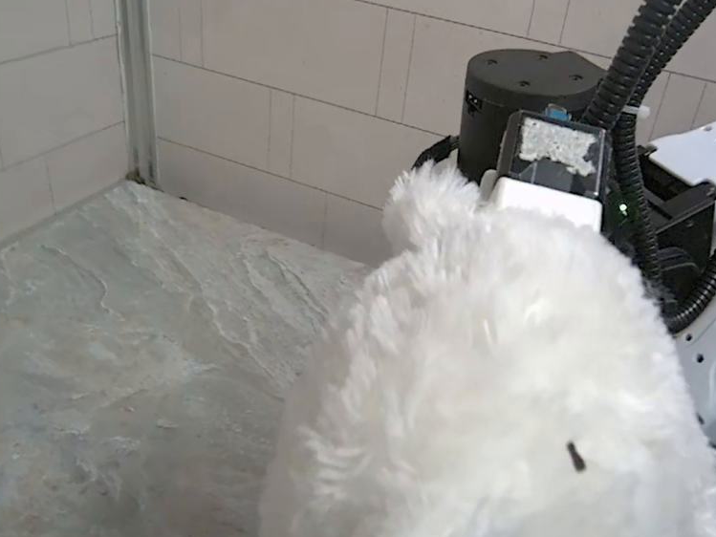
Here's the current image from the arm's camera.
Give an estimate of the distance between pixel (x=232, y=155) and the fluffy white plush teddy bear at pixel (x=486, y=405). About 35.2 in apart.
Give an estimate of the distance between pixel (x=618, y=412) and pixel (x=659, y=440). About 0.4 in apart.
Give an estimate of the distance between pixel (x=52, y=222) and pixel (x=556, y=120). About 31.9 in apart.
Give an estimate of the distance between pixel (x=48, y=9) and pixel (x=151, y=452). About 21.2 in apart.
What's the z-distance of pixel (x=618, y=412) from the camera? Approximately 4.7 in.
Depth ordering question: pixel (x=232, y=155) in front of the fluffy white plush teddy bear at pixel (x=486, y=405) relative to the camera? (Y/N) N
